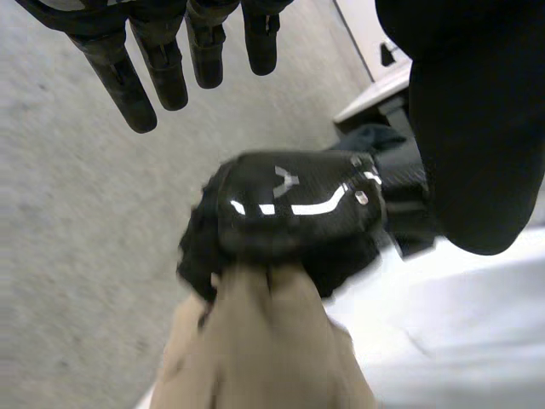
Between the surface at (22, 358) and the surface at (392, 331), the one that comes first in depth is the surface at (392, 331).
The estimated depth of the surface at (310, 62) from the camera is 1.73 m.
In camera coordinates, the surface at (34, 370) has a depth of 0.51 m.
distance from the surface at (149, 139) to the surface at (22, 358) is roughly 0.51 m
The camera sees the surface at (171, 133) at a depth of 0.87 m.
